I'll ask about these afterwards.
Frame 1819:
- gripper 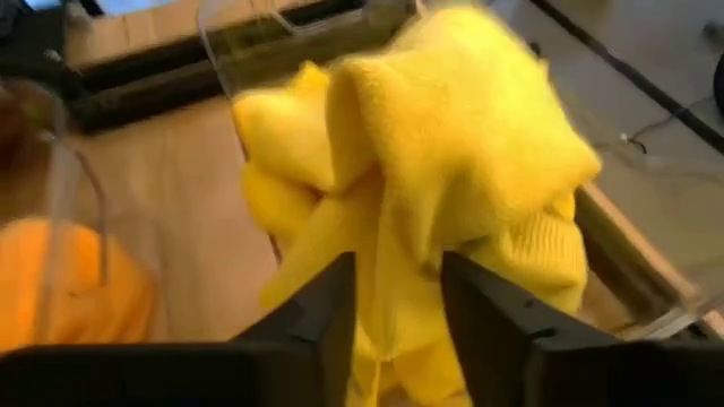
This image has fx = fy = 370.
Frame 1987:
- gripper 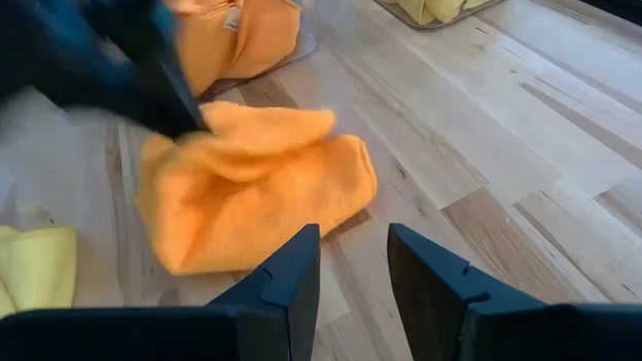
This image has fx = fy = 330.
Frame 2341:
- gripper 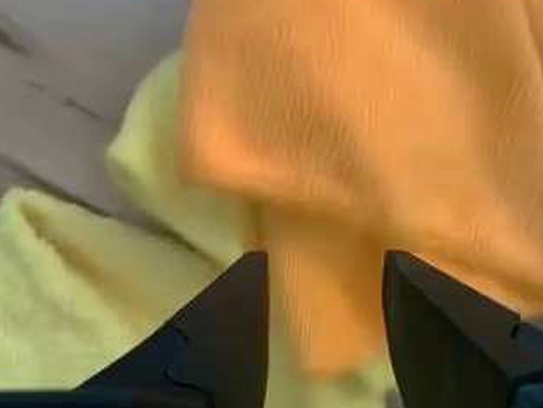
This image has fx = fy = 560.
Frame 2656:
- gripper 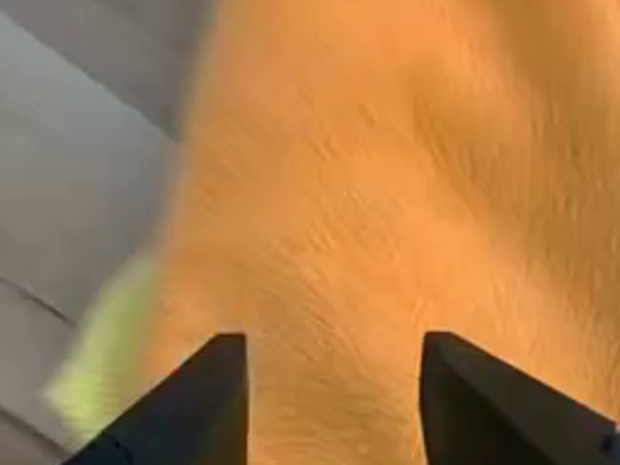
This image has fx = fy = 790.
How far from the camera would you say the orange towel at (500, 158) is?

around 146 mm

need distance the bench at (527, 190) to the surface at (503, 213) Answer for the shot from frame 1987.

around 27 mm

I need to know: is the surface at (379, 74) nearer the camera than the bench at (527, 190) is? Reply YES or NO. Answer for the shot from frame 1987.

NO

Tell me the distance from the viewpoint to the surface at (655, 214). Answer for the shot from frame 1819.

around 1199 mm

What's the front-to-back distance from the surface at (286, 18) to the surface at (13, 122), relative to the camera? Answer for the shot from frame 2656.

around 55 mm

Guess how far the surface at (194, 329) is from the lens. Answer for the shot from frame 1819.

around 219 mm

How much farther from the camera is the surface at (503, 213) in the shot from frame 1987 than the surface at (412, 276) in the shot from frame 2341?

135 mm

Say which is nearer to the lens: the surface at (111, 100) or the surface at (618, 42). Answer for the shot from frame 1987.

the surface at (111, 100)

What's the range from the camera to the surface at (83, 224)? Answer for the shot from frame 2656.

around 203 mm

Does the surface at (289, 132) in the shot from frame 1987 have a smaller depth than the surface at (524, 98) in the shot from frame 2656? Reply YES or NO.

NO

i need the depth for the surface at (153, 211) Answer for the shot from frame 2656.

around 200 mm

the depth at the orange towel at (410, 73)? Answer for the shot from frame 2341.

around 152 mm

